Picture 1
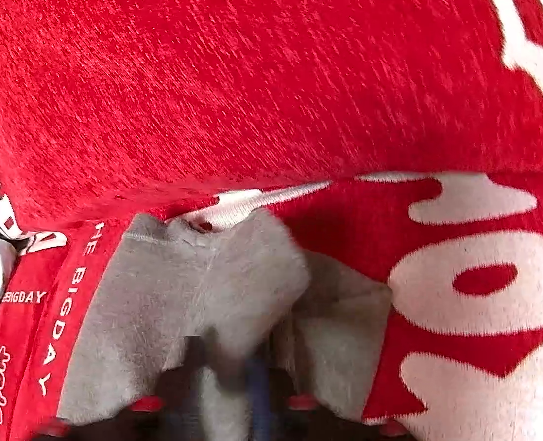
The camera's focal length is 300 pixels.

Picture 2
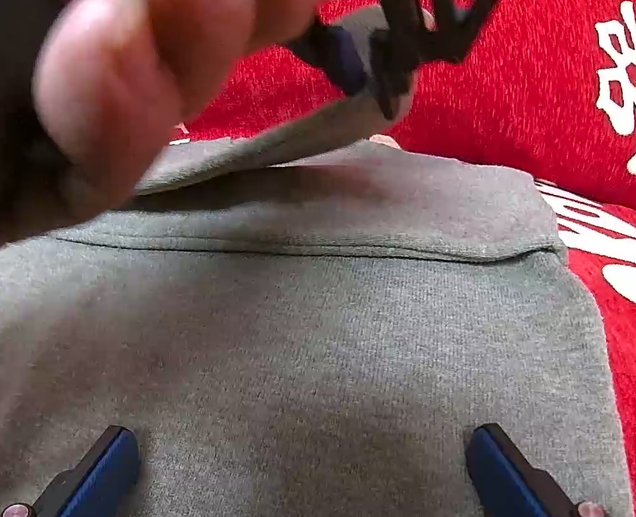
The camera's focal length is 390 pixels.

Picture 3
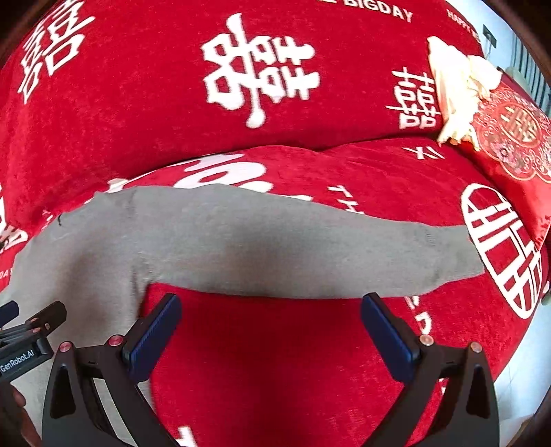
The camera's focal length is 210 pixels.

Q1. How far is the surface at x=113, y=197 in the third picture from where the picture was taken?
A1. Roughly 10.8 in

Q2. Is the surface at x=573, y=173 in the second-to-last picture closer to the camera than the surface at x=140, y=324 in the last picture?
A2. No

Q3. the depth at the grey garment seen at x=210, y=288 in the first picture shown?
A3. Roughly 6.0 in

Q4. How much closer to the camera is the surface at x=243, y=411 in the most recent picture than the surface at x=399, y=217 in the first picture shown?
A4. 3.2 in

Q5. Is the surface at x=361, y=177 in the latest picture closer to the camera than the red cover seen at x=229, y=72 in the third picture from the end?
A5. No

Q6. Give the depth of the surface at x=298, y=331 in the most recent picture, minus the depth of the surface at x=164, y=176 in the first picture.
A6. -2.2 in

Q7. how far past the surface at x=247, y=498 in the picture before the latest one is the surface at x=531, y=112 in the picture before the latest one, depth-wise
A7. Roughly 9.5 in

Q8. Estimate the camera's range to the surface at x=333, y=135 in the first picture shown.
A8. Roughly 6.2 in

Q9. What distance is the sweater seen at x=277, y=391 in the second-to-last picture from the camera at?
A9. Roughly 4.7 in

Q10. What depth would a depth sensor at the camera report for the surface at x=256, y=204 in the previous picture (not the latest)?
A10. Roughly 8.6 in

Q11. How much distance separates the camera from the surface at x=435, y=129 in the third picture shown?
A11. Roughly 13.8 in

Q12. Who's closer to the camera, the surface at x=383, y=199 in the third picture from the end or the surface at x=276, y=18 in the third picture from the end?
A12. The surface at x=276, y=18 in the third picture from the end

